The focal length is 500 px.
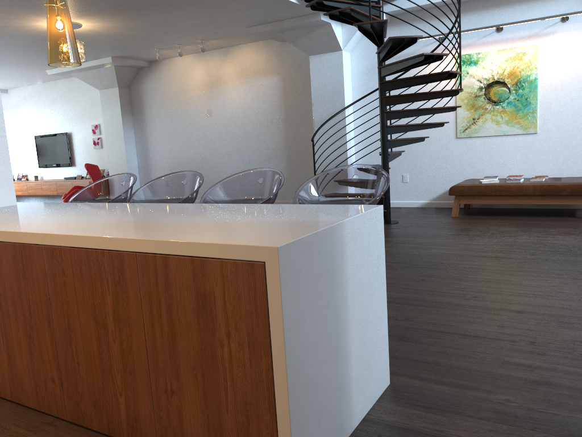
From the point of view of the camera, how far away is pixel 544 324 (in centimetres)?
300

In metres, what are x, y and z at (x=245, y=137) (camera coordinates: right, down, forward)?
(-0.87, -1.54, 9.58)

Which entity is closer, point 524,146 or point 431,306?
point 431,306

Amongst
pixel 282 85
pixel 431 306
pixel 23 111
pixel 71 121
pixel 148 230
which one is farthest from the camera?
pixel 23 111

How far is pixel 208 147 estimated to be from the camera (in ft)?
33.0

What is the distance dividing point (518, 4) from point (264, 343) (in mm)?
7057

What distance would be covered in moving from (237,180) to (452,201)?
5.40m

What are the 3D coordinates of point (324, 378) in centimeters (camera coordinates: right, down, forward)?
(12, 57, 180)

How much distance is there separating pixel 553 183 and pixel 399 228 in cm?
199

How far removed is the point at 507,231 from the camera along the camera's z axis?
226 inches

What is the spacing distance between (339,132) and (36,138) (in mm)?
8519

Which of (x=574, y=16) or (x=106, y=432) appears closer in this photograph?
(x=106, y=432)

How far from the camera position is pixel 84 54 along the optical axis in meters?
7.14

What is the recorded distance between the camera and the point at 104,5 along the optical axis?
629 cm

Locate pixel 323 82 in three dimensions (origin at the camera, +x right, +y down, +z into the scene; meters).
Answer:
(0.53, -2.22, 8.26)

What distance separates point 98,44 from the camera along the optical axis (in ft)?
27.7

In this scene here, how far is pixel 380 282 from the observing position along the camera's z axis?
226 cm

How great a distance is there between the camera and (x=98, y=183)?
386 cm

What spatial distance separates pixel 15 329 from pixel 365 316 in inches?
63.5

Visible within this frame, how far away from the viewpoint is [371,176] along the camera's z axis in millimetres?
2795

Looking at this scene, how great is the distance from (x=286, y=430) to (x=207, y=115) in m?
8.92

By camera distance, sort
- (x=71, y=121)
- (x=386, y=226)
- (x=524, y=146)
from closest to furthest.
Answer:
(x=386, y=226) < (x=524, y=146) < (x=71, y=121)

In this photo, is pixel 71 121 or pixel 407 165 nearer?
pixel 407 165
